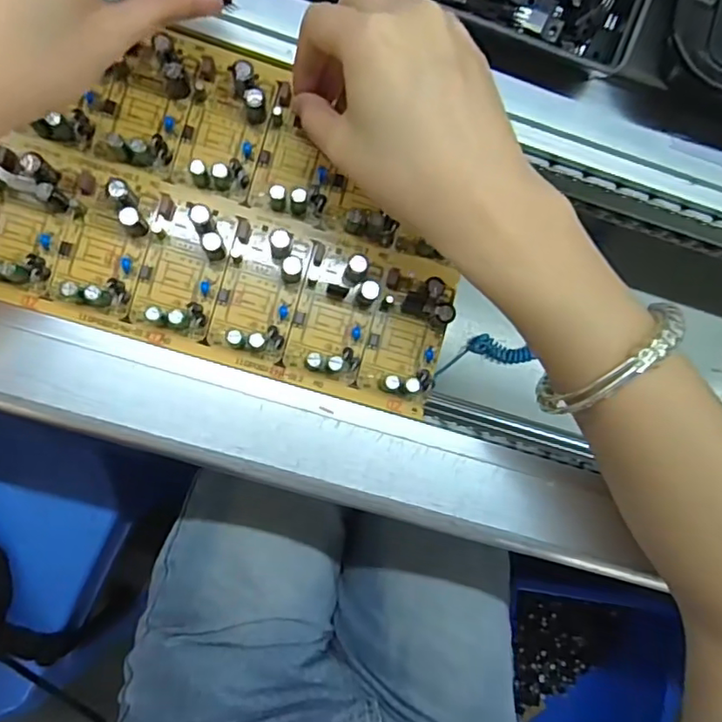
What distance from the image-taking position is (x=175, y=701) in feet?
1.366

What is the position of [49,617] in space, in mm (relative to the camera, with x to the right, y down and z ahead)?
(-284, 234, 524)

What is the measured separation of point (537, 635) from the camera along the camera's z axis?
1036mm

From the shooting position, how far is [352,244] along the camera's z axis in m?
0.299

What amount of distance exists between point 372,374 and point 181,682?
0.950 feet

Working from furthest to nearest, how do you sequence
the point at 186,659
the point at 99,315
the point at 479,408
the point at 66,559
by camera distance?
the point at 66,559
the point at 186,659
the point at 479,408
the point at 99,315

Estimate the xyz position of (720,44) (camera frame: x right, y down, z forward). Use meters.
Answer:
(0.183, -0.161, 0.310)

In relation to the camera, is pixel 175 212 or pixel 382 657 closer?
pixel 175 212

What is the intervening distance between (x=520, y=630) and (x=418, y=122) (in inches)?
39.12

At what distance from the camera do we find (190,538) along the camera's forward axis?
17.76 inches

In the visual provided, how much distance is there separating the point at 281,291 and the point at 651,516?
197mm

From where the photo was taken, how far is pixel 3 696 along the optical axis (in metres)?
0.524

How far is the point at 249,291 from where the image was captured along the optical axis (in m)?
0.290

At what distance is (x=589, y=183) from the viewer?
0.320 m

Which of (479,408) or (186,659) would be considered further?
(186,659)

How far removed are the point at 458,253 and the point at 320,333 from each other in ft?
0.312

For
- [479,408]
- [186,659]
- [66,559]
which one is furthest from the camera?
[66,559]

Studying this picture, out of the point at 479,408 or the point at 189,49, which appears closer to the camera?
the point at 189,49

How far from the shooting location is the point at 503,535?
0.959 ft

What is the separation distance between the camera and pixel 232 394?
27.9cm

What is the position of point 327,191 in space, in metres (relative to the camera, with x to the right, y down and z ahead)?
(-0.017, -0.085, 0.297)

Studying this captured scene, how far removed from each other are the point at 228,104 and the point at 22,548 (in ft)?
1.487

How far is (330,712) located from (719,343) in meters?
0.399
